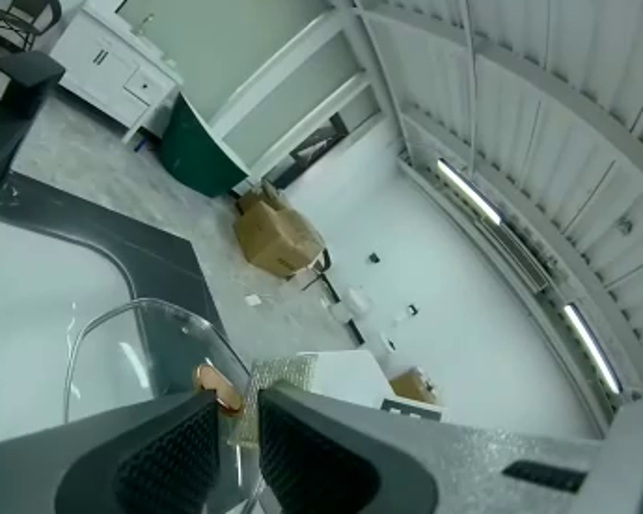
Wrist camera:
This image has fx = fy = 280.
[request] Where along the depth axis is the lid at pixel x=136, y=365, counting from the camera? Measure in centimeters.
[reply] I'd say 27.9 centimeters.
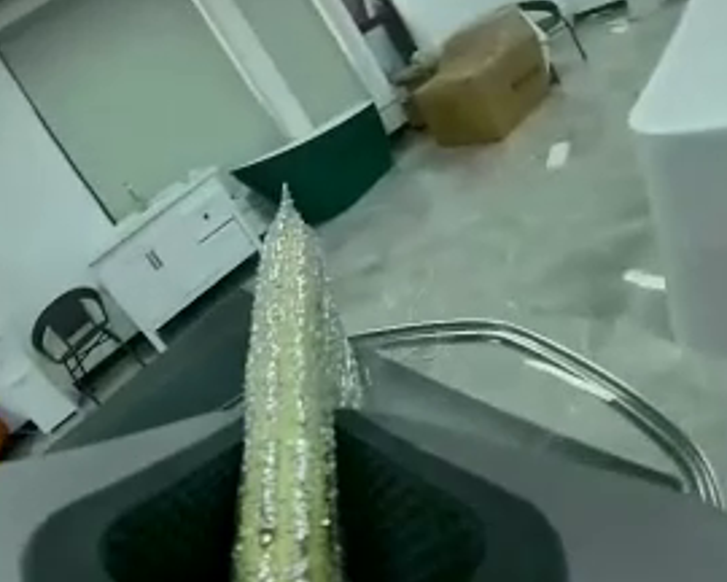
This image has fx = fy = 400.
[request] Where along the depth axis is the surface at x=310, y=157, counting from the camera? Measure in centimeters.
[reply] I'd say 258.2 centimeters.
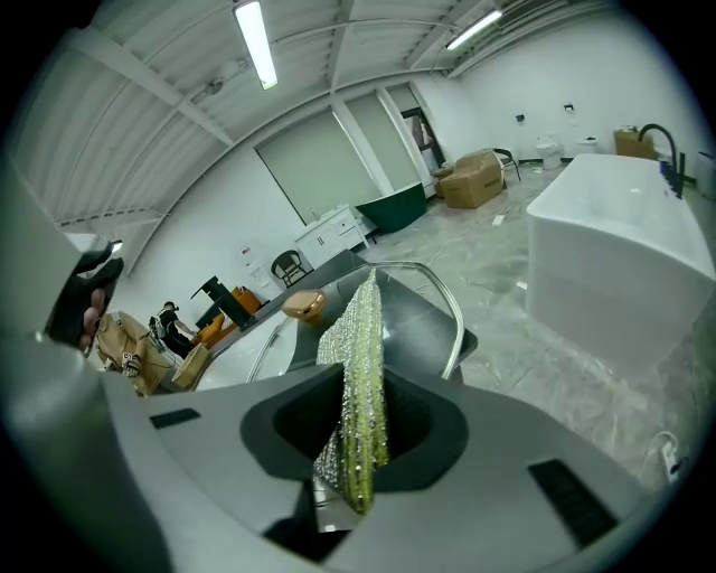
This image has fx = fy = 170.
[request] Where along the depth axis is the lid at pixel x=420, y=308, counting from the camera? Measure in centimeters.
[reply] I'd say 18.0 centimeters.
